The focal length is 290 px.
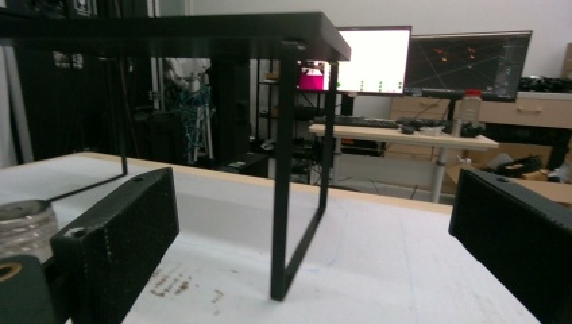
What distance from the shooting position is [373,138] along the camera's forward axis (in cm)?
129.1

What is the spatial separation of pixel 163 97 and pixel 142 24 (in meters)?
2.54

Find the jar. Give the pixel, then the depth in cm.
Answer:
[23,228], 19.6 cm

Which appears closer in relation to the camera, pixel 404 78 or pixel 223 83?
pixel 404 78

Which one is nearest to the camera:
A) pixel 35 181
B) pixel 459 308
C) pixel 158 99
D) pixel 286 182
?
pixel 286 182

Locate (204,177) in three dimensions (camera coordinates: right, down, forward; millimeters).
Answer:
(-147, 30, 529)

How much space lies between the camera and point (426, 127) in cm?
134.8

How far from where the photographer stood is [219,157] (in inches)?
103.33

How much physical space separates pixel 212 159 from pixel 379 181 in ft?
4.93

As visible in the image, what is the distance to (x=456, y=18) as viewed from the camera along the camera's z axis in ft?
8.57

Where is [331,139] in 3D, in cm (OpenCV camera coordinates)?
(6.0, -2.8, 39.1)

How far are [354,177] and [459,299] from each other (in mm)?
1535

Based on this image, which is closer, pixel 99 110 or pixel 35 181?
pixel 35 181

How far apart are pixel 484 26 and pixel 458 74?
1.59 m

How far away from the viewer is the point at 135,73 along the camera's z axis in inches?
87.91

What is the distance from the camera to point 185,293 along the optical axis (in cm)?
24.4

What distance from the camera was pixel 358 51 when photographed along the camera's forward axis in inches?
61.87

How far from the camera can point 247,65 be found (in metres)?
2.56
